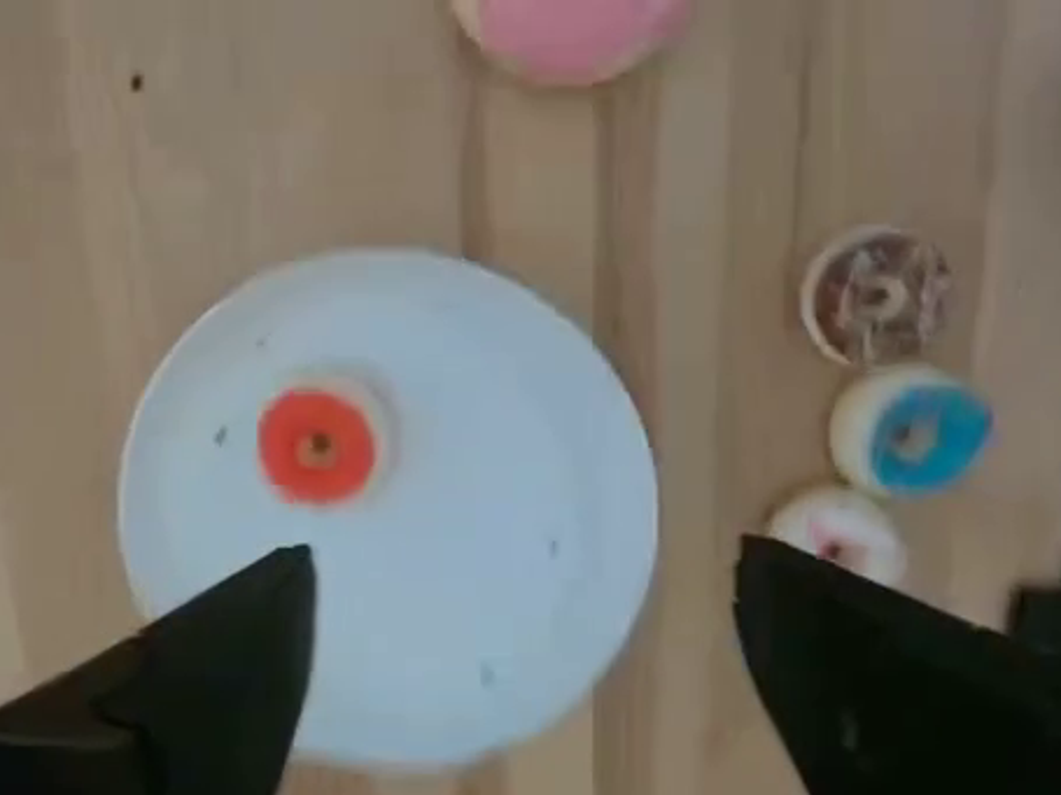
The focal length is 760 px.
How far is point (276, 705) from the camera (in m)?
0.088
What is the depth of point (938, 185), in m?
0.269
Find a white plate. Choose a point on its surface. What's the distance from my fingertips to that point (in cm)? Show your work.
Where the fingertips would meet: pixel (519, 560), depth ≈ 11.0 cm
White plate: pixel (511, 609), depth ≈ 29.7 cm
Forward = object depth − fingertip depth = 29.7 − 11.0 = 18.7 cm
Right of the fingertips ≈ 1.5 cm
Down from the fingertips ≈ 5.2 cm
Distance = √(forward² + right² + down²) = √(18.7² + 1.5² + 5.2²) = 19.5 cm
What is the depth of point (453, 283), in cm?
26.9
